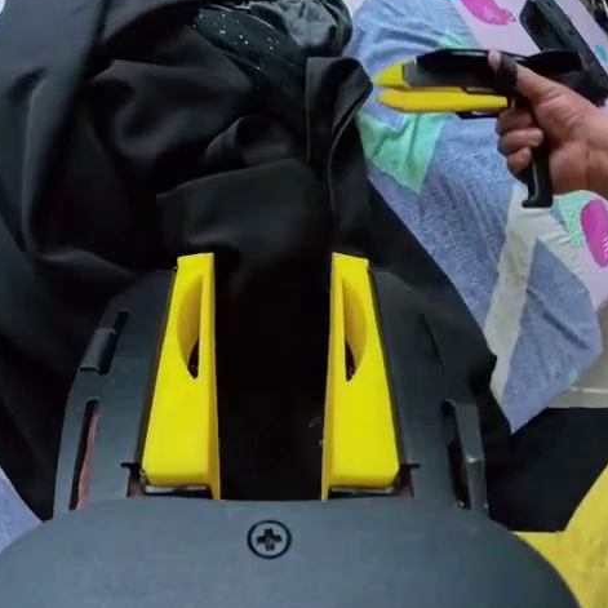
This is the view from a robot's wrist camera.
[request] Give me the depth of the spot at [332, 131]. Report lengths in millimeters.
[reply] 342
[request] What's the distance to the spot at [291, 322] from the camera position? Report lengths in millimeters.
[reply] 251
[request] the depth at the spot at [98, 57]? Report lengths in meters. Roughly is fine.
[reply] 0.21
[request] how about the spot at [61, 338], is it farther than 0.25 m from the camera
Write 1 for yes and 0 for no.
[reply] 0
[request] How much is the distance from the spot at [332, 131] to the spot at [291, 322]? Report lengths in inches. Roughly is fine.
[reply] 8
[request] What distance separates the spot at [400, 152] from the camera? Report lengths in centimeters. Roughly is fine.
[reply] 43
